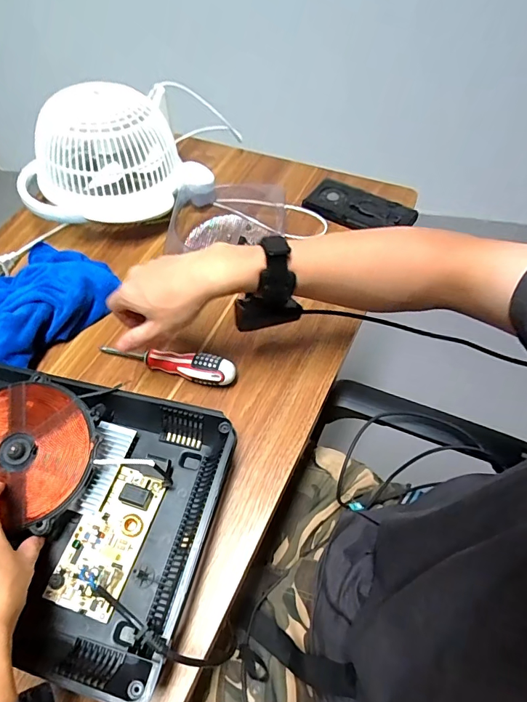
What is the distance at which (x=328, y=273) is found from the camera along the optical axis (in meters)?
0.421

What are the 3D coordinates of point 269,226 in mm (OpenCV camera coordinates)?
(4, -181, 698)

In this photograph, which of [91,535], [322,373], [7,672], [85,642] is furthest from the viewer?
[322,373]

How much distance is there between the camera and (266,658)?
1.526 feet

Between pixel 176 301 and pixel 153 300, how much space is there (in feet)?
0.087

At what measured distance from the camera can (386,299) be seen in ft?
1.430

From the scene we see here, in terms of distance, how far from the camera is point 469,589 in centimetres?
28.3

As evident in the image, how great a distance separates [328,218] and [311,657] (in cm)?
61.8

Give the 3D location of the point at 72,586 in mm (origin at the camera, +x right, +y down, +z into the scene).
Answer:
(-181, 223, 349)

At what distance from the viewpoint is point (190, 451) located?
1.470 feet

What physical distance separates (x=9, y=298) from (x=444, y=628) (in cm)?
59.9

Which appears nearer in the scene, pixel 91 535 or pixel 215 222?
pixel 91 535

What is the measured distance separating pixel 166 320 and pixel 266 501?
0.718 ft

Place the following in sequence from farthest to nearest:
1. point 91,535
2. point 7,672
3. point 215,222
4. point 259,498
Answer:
point 215,222, point 259,498, point 91,535, point 7,672

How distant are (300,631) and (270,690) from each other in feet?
0.254

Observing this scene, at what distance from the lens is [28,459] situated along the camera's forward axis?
0.395 metres

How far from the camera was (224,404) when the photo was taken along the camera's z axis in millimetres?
505

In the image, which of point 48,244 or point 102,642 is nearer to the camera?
point 102,642

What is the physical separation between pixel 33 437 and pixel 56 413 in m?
0.033

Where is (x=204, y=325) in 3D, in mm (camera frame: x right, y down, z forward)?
(-85, -27, 590)

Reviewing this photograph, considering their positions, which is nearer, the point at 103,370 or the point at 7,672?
the point at 7,672

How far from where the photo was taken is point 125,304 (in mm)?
440

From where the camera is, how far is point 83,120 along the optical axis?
62.5 centimetres
